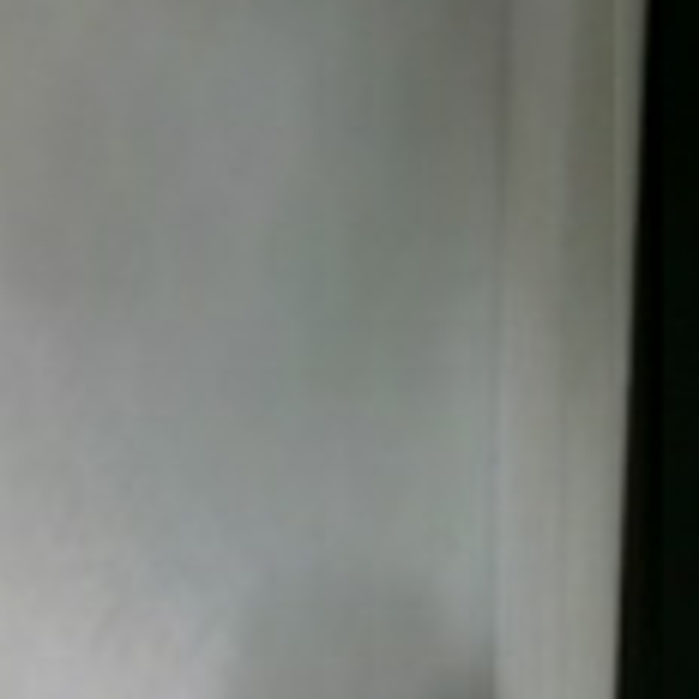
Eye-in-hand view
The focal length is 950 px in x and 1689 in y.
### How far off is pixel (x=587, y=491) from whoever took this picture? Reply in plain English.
It's 11.8 cm away.

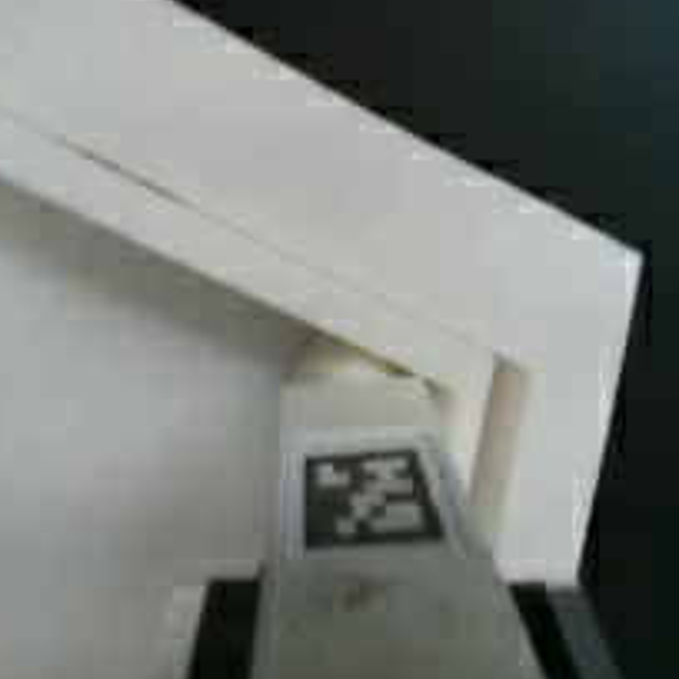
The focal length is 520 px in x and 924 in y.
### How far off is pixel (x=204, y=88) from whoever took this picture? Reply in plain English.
It's 10.5 cm away.

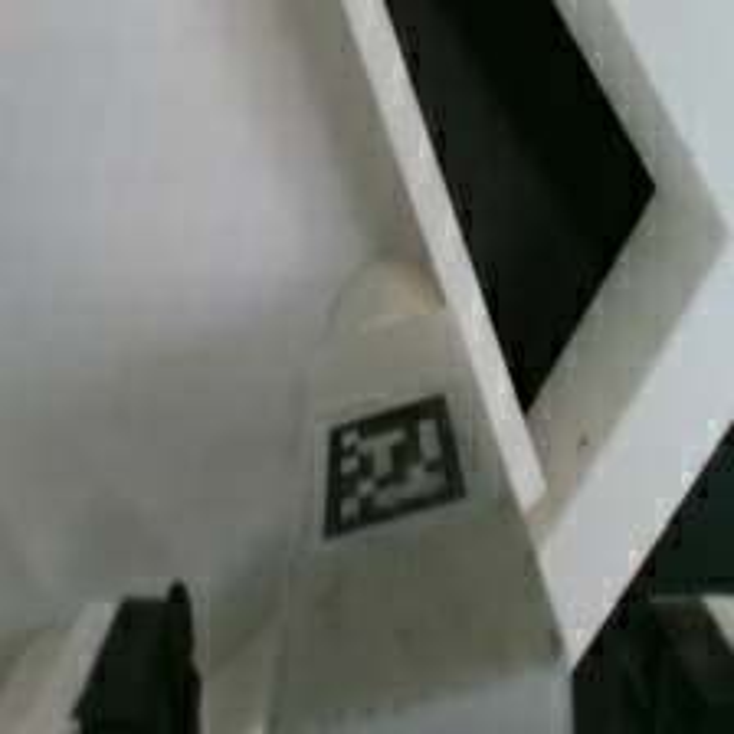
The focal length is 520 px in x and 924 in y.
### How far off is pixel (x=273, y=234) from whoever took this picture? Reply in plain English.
It's 13.2 cm away.

